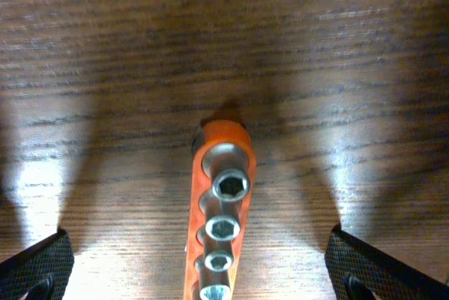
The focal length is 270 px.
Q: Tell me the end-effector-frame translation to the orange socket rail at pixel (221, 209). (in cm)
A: Move 0.6 centimetres right, 3.1 centimetres up and 1.9 centimetres back.
